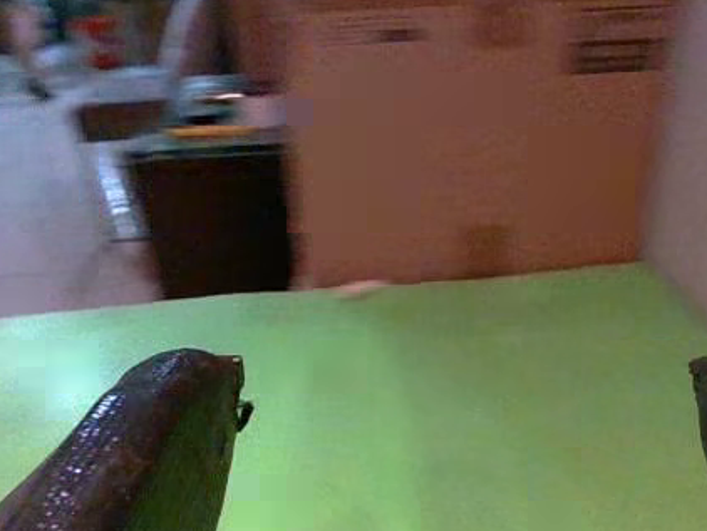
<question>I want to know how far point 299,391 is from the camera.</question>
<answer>I'd estimate 47.4 cm.</answer>
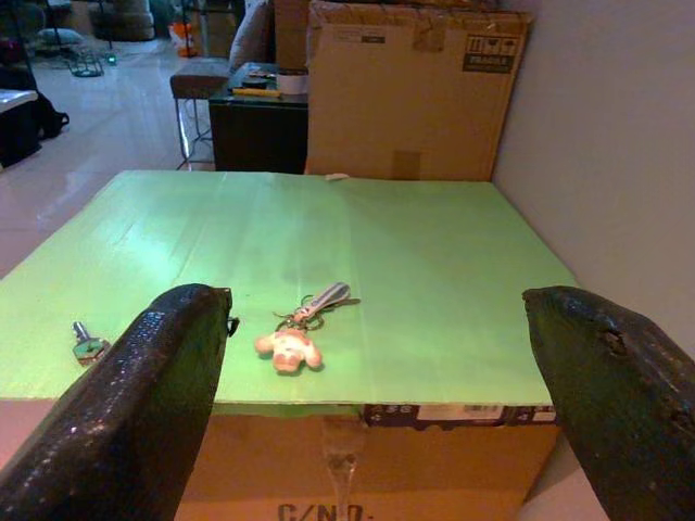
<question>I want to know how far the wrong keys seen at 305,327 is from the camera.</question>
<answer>I'd estimate 40.1 cm.</answer>
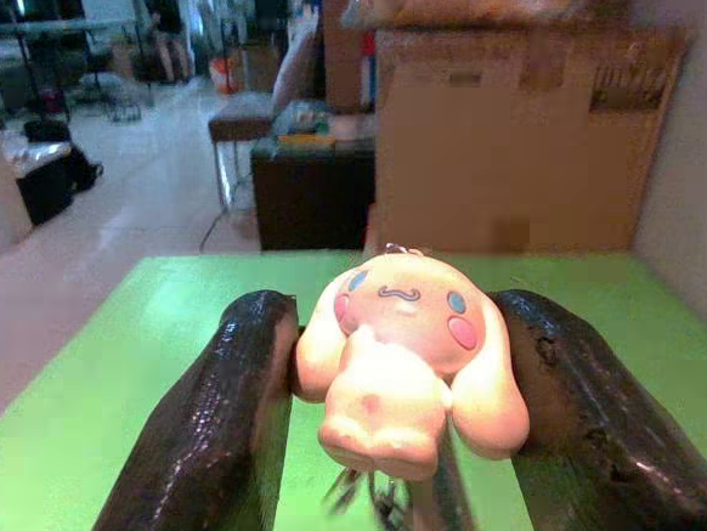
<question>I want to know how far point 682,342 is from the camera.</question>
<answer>I'd estimate 45.9 cm.</answer>
